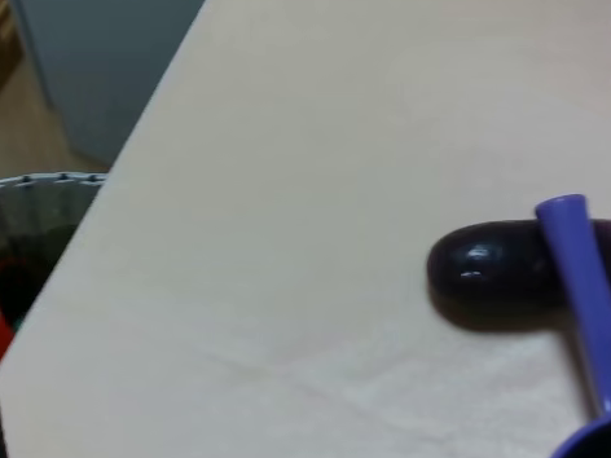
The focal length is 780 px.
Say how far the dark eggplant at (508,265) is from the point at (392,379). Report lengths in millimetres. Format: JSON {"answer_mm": 77}
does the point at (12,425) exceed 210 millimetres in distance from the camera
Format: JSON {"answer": true}
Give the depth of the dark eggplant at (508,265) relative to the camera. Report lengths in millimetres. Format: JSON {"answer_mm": 377}
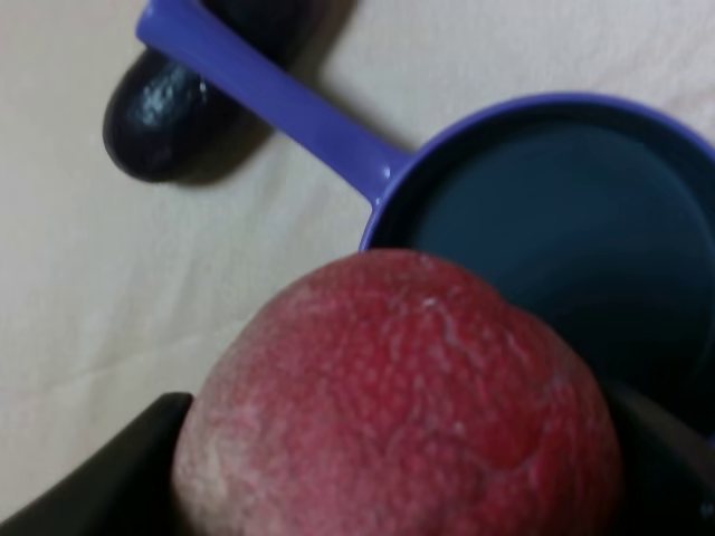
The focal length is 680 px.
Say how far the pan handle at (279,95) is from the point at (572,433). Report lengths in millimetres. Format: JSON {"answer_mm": 179}
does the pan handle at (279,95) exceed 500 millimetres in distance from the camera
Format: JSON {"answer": false}
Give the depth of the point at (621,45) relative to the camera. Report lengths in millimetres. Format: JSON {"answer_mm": 268}
